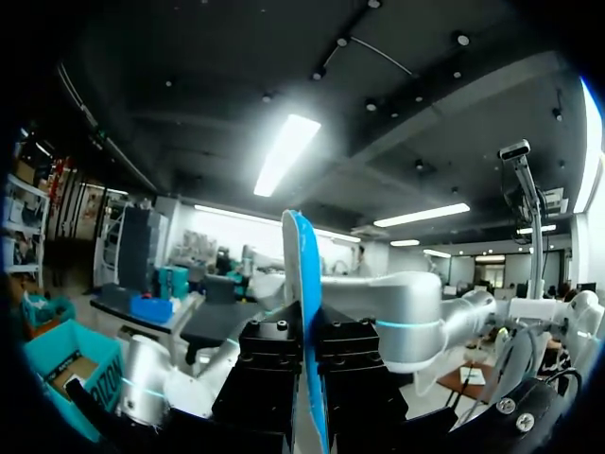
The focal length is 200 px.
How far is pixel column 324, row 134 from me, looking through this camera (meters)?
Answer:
2.50 meters.
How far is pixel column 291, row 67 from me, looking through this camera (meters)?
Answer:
1.52 meters.
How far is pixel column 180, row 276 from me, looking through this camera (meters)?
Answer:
1.63 meters.
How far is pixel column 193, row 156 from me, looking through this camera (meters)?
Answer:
3.36 meters.
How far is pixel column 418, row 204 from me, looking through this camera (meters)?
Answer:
3.78 meters.
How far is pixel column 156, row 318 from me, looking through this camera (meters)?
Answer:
1.01 meters.
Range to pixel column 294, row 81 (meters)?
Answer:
1.71 meters.
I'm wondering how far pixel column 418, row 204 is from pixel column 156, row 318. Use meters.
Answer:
4.56 meters.
